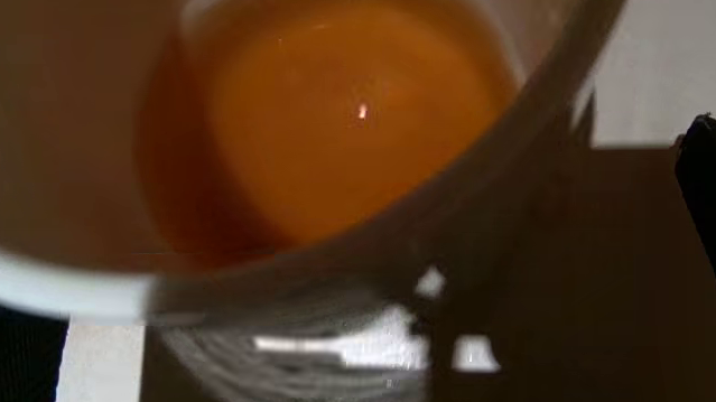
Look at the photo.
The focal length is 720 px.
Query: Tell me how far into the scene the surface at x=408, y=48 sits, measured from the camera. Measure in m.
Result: Roughly 0.136 meters.
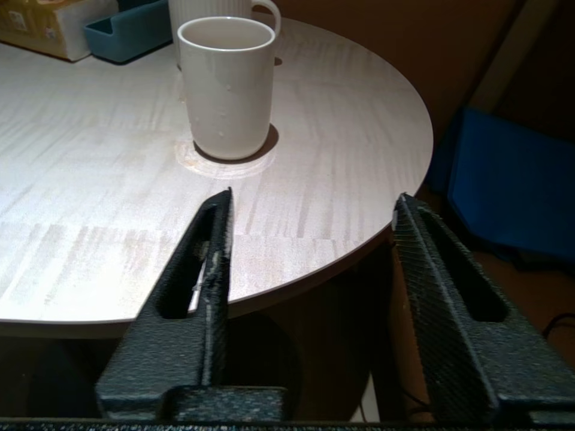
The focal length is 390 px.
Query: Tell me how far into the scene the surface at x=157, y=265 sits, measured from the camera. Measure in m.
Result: Roughly 0.253 meters.
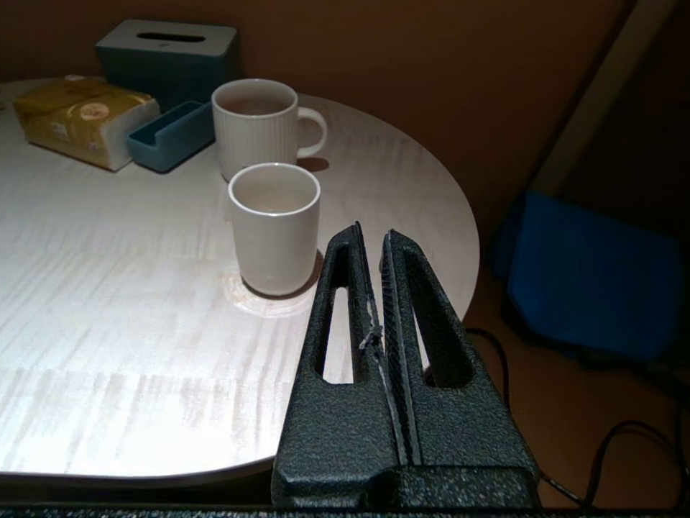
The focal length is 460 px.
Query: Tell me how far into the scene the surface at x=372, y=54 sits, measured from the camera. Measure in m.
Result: Roughly 0.683 meters.
